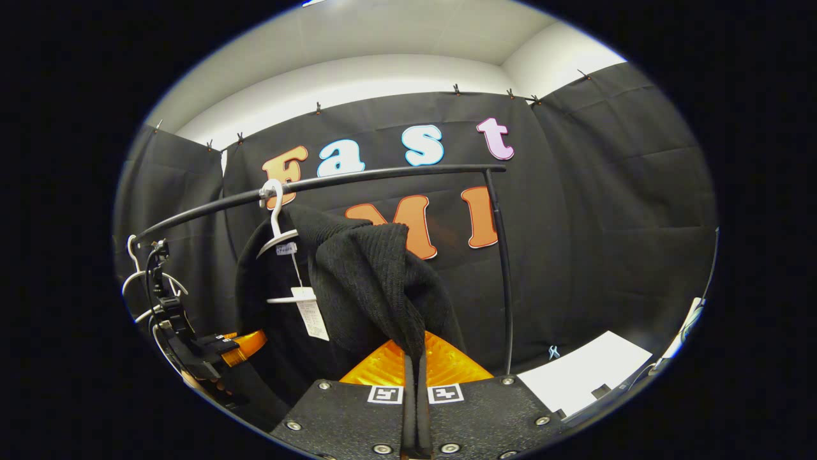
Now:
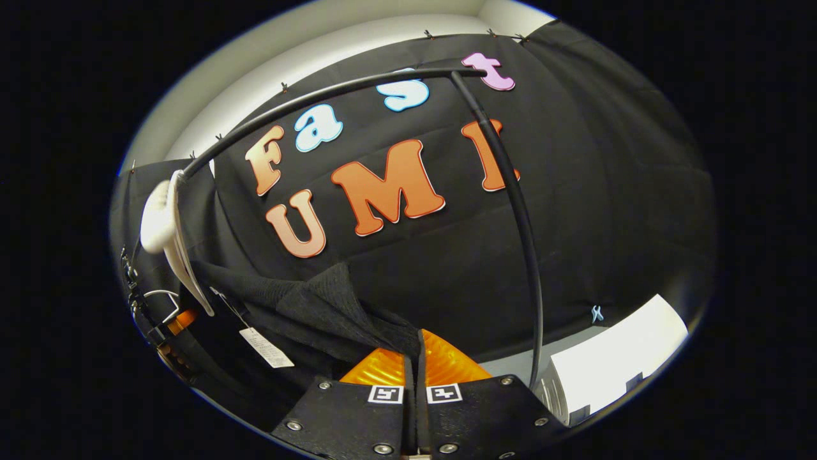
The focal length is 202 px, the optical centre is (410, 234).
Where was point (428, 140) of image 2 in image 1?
[433, 198]
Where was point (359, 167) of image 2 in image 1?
[372, 209]
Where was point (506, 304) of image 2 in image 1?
[472, 341]
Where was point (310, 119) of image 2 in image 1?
[336, 151]
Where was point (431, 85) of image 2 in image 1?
[447, 147]
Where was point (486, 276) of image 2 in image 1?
[458, 315]
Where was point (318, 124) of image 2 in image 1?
[342, 158]
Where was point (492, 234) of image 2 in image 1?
[469, 281]
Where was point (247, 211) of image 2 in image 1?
[247, 217]
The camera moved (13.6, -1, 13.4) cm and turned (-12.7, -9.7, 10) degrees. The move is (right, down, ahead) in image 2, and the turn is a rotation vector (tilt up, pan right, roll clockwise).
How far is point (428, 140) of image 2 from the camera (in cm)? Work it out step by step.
In image 1: (433, 198)
Lens distortion: too large to triangulate
Estimated depth ≈ 67.7 cm
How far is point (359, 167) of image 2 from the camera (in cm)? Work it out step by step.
In image 1: (372, 209)
Lens distortion: too large to triangulate
Estimated depth ≈ 71.5 cm
